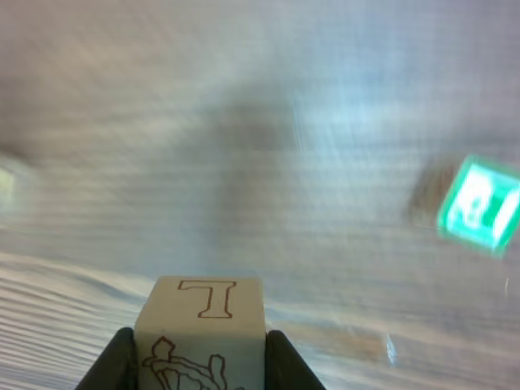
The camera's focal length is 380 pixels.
**Question:** Width of the green-faced cube please. [millimetres] No need to be exact. Answer in JSON.
**Answer:** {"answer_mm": 30}

**Question:** What's the distance from my viewpoint to the green-faced cube? [millimetres] No need to be exact. Answer in JSON.
**Answer:** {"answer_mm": 156}

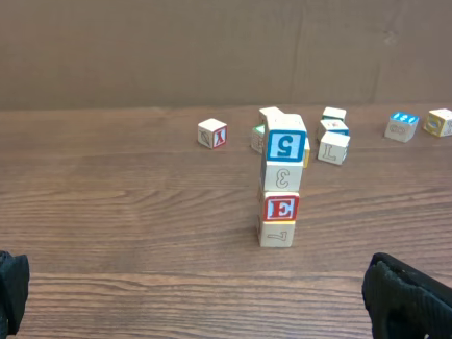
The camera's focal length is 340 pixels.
**Question:** Width of the J-marked cube at <210, 128> please. [millimetres] No need to be exact. Answer in JSON.
**Answer:** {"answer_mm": 40}

**Question:** What's the distance from my viewpoint to the white cube at <335, 114>? [millimetres] No need to be exact. Answer in JSON.
**Answer:** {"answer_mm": 496}

